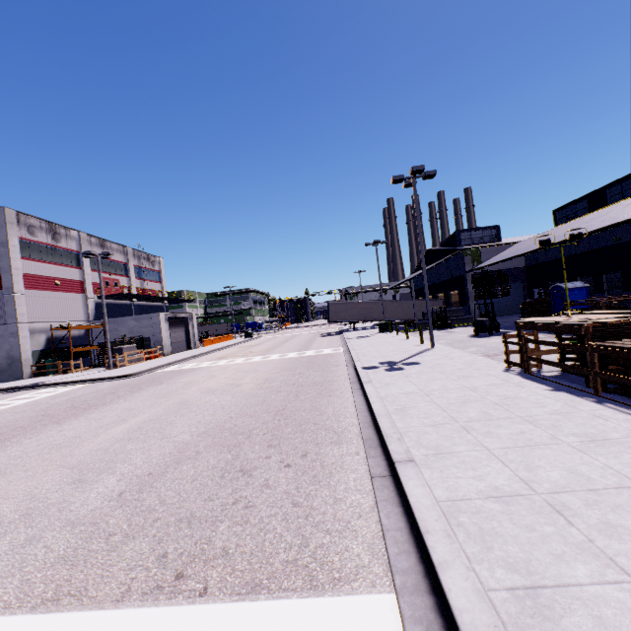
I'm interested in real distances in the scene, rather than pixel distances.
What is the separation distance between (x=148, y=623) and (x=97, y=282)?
42.1 metres

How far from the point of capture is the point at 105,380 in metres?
21.9

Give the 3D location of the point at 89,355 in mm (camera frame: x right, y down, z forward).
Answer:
(-24945, 4402, 34781)

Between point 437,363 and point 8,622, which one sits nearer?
point 8,622

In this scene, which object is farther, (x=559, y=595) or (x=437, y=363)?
(x=437, y=363)

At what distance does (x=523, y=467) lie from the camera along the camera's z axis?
15.1 ft

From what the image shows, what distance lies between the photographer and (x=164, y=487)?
5801 millimetres

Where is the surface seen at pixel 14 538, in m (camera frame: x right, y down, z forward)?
(-4.53, 3.36, 4.75)

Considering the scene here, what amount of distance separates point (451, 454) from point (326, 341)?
92.0 feet

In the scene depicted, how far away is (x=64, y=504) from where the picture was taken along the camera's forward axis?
5.61 metres

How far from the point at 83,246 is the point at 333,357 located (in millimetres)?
32582

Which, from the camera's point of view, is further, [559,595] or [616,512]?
[616,512]

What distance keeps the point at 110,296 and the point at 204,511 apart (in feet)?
134

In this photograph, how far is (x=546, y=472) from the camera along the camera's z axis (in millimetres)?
4410

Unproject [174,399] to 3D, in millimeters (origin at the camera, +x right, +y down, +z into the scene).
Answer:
(-5945, 3542, 13258)

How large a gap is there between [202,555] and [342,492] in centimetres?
212

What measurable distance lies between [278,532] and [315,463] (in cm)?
191

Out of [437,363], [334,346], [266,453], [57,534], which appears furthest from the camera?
[334,346]

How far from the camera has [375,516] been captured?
4.32 metres

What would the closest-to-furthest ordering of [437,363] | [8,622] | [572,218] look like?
[8,622] → [437,363] → [572,218]

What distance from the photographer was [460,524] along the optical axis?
360 cm

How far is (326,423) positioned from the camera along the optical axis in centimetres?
822

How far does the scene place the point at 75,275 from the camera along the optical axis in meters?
34.0
